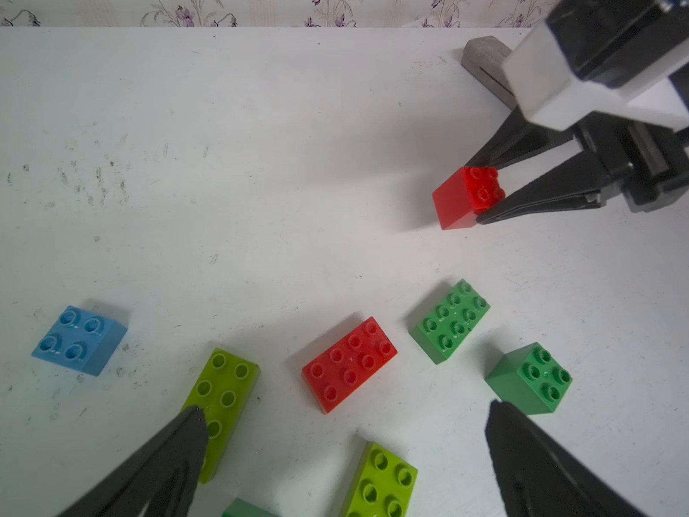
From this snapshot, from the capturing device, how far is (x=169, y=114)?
0.311 m

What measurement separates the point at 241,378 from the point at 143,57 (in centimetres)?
38.0

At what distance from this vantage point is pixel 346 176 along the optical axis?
309 millimetres

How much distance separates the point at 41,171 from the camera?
0.256 meters

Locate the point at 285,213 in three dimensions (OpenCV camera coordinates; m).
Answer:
(-0.056, -0.041, 0.275)

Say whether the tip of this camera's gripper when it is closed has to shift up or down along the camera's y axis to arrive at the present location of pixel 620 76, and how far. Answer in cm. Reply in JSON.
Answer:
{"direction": "up", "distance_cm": 11.0}

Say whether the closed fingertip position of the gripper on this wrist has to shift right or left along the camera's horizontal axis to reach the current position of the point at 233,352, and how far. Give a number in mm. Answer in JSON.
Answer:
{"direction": "left", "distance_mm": 82}

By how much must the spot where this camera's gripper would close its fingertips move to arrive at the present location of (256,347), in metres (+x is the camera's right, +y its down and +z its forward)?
(-0.067, 0.012, 0.121)

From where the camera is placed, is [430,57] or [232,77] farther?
[430,57]

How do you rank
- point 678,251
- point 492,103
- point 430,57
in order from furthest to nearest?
point 430,57
point 492,103
point 678,251

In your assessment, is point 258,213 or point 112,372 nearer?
point 112,372

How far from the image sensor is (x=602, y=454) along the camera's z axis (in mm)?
219

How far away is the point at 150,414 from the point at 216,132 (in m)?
0.250

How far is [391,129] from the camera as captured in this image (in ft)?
1.177

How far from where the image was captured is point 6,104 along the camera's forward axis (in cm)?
28.3

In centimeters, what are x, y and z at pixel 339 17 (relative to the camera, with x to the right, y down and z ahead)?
(-0.8, -37.1, 47.2)

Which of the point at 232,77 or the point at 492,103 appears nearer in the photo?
the point at 232,77

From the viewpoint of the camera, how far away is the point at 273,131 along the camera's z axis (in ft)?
1.063

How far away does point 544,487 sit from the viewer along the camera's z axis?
0.230 ft

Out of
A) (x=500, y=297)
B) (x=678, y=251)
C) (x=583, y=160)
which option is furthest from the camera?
(x=678, y=251)

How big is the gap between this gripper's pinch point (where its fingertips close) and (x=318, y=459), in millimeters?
121

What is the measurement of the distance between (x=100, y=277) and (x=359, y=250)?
8.07 inches

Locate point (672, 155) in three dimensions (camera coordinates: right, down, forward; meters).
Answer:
(0.167, -0.049, 0.143)

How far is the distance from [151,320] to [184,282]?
3.3 centimetres

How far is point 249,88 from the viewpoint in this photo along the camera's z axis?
35.2 centimetres

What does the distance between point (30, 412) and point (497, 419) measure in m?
0.256

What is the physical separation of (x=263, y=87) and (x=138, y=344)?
298 millimetres
